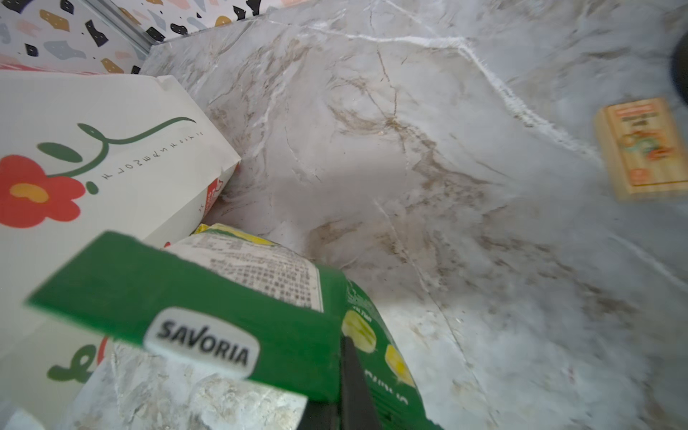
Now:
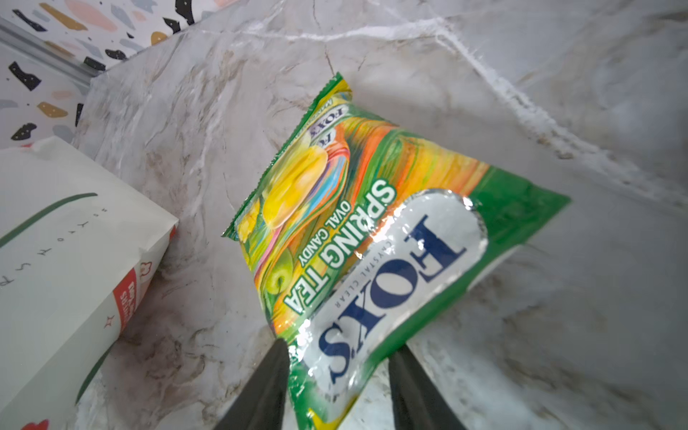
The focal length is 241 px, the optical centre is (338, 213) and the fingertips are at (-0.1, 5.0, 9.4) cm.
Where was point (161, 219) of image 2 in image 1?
[232, 153]
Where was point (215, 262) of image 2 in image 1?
[273, 188]
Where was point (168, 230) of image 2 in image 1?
[235, 163]
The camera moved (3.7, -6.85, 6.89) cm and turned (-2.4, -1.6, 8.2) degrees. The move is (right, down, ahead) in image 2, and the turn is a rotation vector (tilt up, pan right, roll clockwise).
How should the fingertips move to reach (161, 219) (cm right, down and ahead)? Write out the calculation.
In image 1: (232, 153)
Lens distortion: small
With the camera's turn undone = (232, 153) rotated by (2.4, 1.6, -8.2) degrees = (231, 158)
Disparity in x = 231 - 161 = 70 px
Pixels from centre = 231 - 338 = -107 px
Depth = (focal length * move right - pixels from centre * move ahead) / disparity = (241 * 3.7 - (-107) * 6.89) / 70 = (891.7 - (-737.23)) / 70 = 1628.93 / 70 = 23.3 cm
Right of the camera = (x - centre x) * depth / focal length = (161 - 338) * 23.3 / 241 = -17.1 cm
Down from the camera = (y - centre y) * depth / focal length = (219 - 213) * 23.3 / 241 = 0.6 cm
From the fingertips = (right, down, depth) - fingertips = (-17.1, 0.6, 23.3) - (-0.1, 5.0, 9.4) = (-17.0, -4.4, 13.9) cm
Would closing now pinch that exact spot? no
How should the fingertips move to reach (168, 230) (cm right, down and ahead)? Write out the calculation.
In image 1: (235, 163)
Lens distortion: small
With the camera's turn undone = (235, 163) rotated by (2.4, 1.6, -8.2) degrees = (235, 168)
Disparity in x = 235 - 168 = 67 px
Pixels from centre = 235 - 338 = -103 px
Depth = (focal length * move right - pixels from centre * move ahead) / disparity = (241 * 3.7 - (-103) * 6.89) / 67 = (891.7 - (-709.67)) / 67 = 1601.37 / 67 = 23.9 cm
Right of the camera = (x - centre x) * depth / focal length = (168 - 338) * 23.9 / 241 = -16.9 cm
Down from the camera = (y - centre y) * depth / focal length = (230 - 213) * 23.9 / 241 = 1.7 cm
From the fingertips = (right, down, depth) - fingertips = (-16.9, 1.7, 23.9) - (-0.1, 5.0, 9.4) = (-16.8, -3.3, 14.5) cm
Would closing now pinch that exact spot? no
